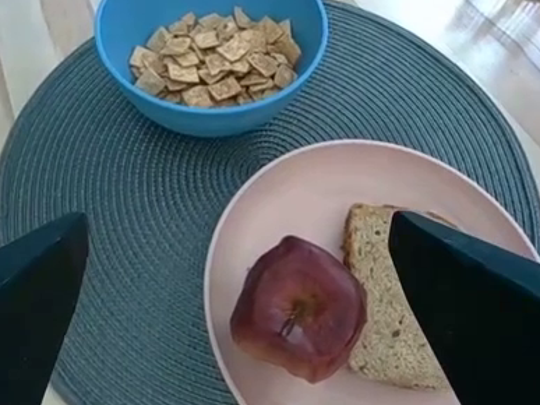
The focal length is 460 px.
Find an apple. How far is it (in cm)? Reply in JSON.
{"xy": [300, 309], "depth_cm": 19.9}
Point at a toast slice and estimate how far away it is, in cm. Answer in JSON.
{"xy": [394, 358], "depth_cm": 24.1}
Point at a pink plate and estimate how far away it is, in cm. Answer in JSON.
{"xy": [295, 199], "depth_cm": 29.8}
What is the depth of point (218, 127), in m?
0.278
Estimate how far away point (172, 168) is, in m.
0.320
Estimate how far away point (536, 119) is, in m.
0.341
